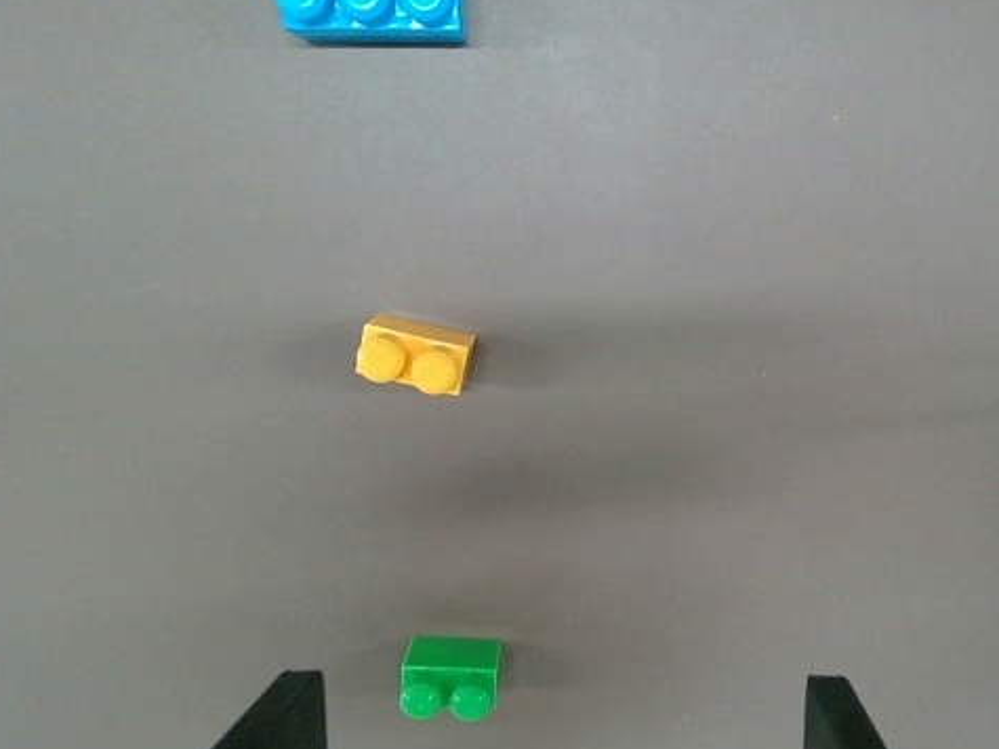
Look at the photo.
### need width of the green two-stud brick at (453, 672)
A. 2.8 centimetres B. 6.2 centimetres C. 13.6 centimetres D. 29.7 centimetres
B

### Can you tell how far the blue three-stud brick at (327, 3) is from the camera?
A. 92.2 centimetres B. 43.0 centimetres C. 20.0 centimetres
B

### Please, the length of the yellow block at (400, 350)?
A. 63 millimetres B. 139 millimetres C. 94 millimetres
A

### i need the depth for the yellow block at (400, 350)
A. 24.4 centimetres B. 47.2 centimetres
B

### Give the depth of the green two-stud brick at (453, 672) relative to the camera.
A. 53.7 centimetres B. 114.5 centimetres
A

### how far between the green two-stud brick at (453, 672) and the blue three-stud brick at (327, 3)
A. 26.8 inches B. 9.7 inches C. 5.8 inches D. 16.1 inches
D

